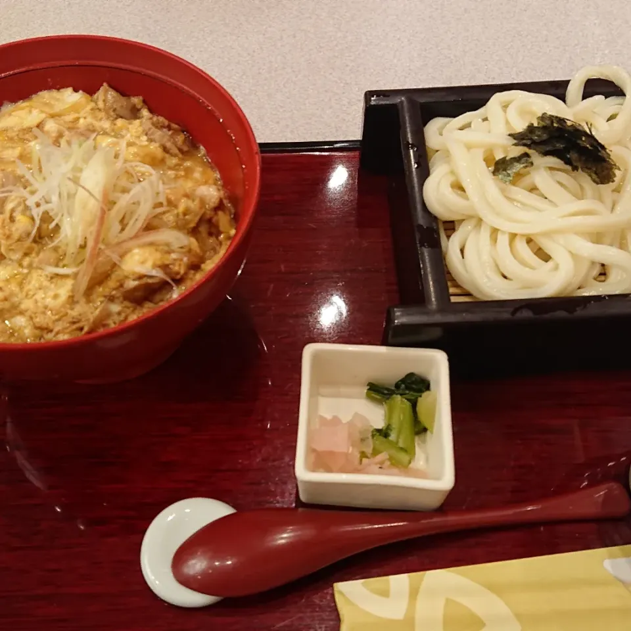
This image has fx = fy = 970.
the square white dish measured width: 7.2 cm.
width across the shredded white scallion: 7.9 cm.
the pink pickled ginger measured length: 5.4 cm.
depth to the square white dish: 46.2 cm.
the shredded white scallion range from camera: 42.2 cm.
